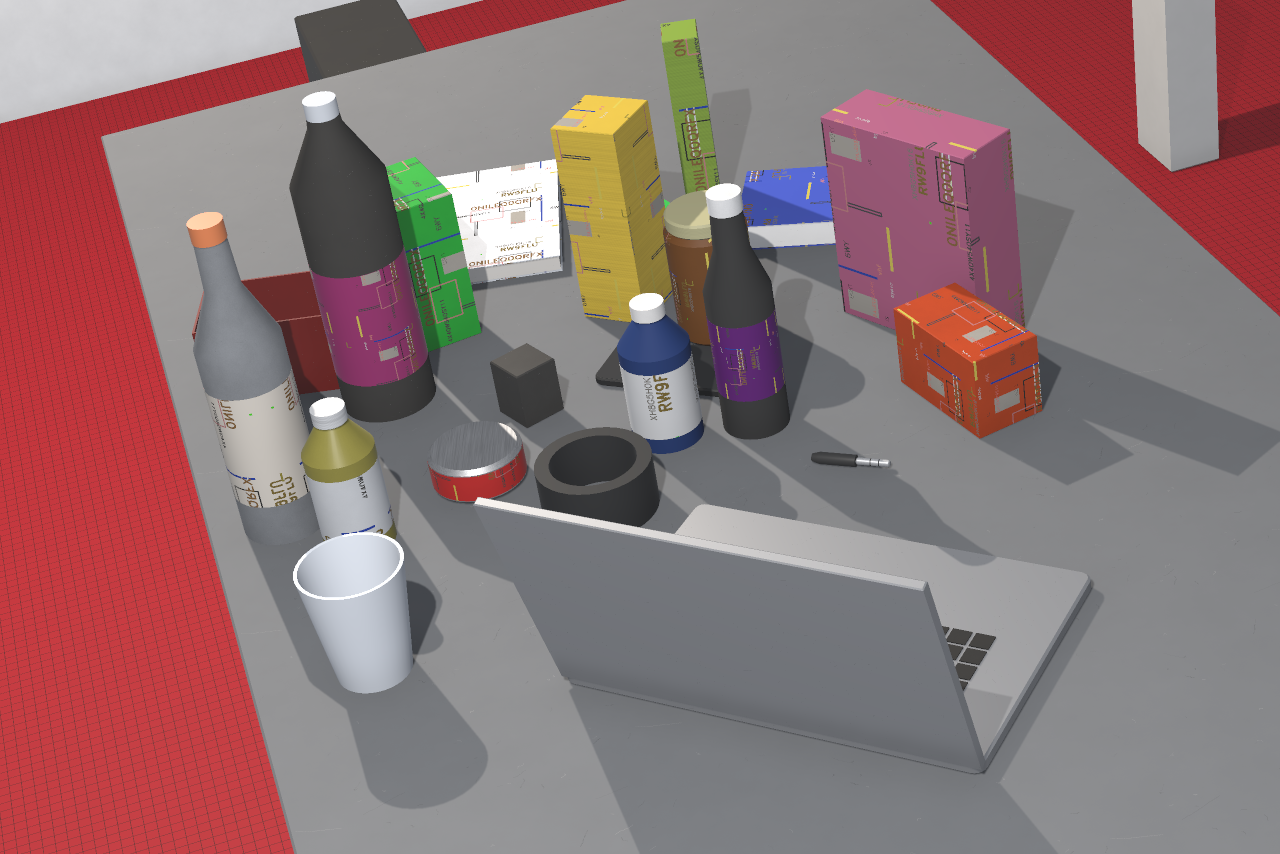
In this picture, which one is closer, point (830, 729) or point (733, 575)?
point (733, 575)

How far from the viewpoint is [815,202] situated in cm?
249.8

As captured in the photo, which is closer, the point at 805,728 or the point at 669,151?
the point at 805,728

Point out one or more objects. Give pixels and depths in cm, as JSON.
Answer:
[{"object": "box", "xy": [920, 206], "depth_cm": 221.5}, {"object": "book", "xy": [509, 220], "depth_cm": 258.3}]

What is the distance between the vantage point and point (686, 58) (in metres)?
2.45

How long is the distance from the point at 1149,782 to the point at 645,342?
2.034 ft

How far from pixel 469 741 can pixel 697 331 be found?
1.860 ft

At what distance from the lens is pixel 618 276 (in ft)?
7.81

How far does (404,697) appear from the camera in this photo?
77.59 inches

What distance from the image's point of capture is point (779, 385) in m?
2.19

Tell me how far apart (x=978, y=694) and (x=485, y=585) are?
0.45m

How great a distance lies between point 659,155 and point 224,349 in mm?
756

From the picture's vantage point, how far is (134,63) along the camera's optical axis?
5425mm

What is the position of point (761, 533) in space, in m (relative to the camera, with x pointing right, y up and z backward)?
(0.100, -0.088, -2.064)

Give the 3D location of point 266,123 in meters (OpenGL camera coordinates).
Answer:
(-0.435, 0.353, -2.917)

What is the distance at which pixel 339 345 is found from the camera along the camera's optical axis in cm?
228.8

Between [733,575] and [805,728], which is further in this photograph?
[805,728]

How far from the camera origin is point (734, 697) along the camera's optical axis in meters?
1.86
